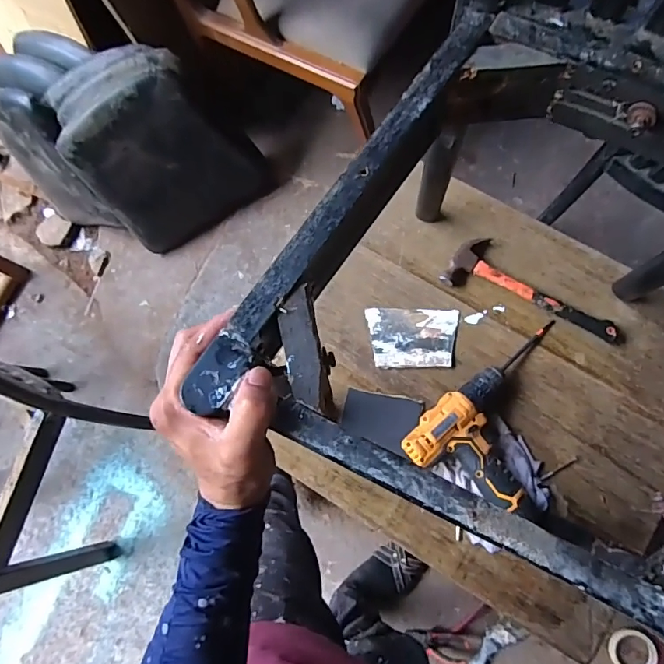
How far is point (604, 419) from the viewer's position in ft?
2.209

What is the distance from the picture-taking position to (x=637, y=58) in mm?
345

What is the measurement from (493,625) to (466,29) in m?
1.208

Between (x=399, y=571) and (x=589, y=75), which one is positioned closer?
(x=589, y=75)

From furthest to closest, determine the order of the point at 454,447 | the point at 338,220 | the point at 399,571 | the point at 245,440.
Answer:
the point at 399,571 → the point at 454,447 → the point at 338,220 → the point at 245,440

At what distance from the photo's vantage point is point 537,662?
3.444ft

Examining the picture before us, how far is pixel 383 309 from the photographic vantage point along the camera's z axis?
74.6 cm

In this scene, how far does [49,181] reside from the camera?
1.395 meters

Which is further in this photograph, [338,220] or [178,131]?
[178,131]

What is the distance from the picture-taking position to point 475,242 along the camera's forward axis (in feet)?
2.416

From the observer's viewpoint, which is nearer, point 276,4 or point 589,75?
point 589,75

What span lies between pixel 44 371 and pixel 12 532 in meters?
0.637

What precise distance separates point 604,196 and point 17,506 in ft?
5.221

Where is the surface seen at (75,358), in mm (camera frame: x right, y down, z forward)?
(-772, 79, 1490)

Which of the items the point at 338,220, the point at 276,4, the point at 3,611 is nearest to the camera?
the point at 338,220

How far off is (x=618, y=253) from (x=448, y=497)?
4.103 ft

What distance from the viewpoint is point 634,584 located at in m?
0.265

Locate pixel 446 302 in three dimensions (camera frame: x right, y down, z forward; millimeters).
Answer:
(187, -48, 741)

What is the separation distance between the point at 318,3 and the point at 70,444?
133.2cm

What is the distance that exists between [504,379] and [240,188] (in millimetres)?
997

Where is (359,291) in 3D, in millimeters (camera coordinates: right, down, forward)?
(47, -66, 758)

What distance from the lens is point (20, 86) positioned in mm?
1287

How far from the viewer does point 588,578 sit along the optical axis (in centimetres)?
26.6
